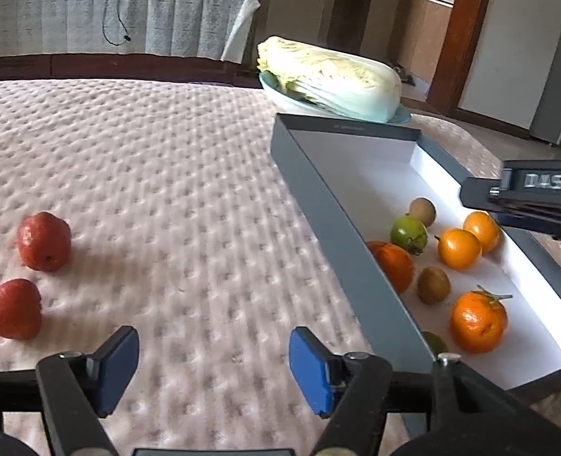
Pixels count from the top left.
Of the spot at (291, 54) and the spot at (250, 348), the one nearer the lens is the spot at (250, 348).
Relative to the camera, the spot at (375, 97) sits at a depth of 18.8 inches.
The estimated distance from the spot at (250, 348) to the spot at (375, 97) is 14.6 inches.
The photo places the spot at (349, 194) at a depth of 14.3 inches.
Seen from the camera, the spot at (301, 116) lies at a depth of 15.4 inches.
